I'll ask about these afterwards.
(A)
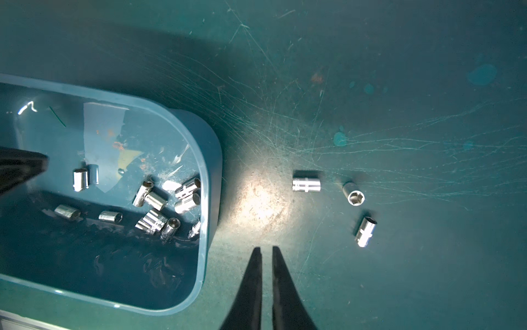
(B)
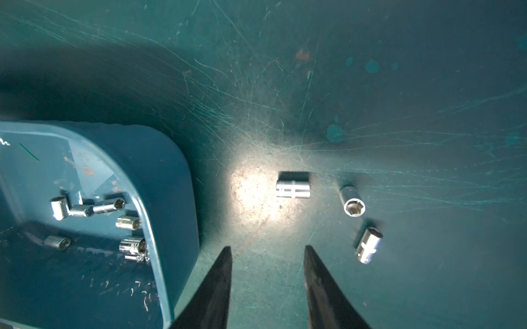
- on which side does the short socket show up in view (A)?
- left
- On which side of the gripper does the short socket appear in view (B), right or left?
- right
